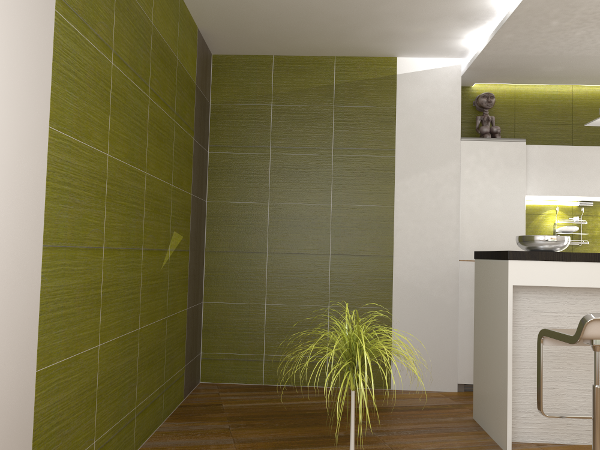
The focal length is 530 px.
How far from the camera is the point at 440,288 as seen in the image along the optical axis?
4353 mm

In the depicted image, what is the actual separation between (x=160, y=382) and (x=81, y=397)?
3.72ft

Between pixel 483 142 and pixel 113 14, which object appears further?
pixel 483 142

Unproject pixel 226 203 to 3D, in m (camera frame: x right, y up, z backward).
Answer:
(-0.61, 0.18, -4.45)

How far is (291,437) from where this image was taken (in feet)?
10.3

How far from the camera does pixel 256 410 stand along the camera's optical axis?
3658 mm

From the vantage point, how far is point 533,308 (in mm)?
3201

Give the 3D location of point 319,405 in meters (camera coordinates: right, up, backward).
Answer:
(0.14, -1.30, -3.82)

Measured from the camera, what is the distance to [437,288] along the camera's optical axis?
14.3ft

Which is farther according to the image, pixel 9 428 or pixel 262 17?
pixel 262 17

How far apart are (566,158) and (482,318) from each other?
190 centimetres

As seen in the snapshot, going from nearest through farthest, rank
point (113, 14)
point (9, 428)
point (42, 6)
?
point (9, 428) → point (42, 6) → point (113, 14)

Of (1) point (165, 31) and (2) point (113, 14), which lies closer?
(2) point (113, 14)

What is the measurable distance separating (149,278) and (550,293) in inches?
93.2

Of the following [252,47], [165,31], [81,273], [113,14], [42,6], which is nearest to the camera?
[42,6]

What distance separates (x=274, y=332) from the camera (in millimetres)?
4375

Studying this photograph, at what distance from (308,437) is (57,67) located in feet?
7.82

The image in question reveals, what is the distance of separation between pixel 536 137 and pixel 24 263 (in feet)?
14.7

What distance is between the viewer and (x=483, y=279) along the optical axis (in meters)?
3.47

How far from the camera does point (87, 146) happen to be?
7.07ft

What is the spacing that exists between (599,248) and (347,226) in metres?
2.34

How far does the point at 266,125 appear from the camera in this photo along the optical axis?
4.47 meters

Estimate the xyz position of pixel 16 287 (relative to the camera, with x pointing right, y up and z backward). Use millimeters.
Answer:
(-890, -197, -1668)
